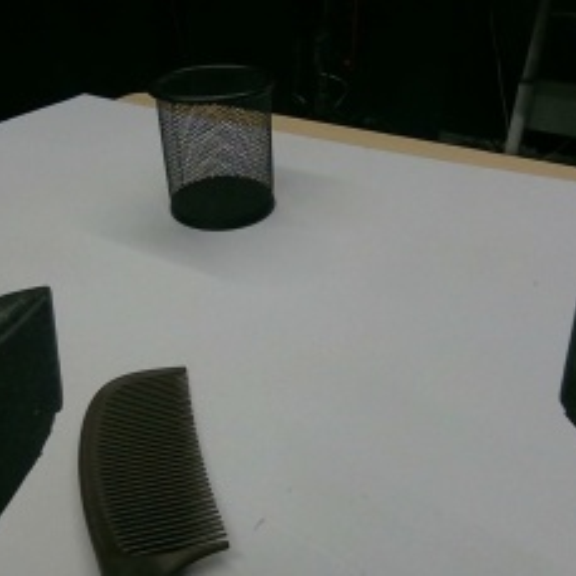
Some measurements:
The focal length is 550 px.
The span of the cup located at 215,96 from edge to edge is 7.4cm.
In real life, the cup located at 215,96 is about 12.7cm long.
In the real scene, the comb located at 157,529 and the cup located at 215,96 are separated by 25.4cm, point to point.
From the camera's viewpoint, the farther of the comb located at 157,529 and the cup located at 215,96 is the cup.
